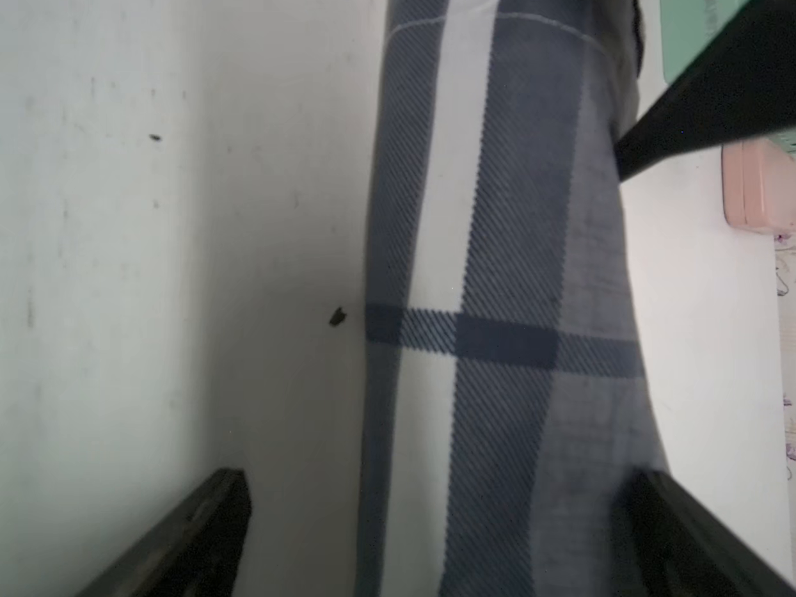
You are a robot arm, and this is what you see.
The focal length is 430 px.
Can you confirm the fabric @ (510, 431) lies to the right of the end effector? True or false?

true

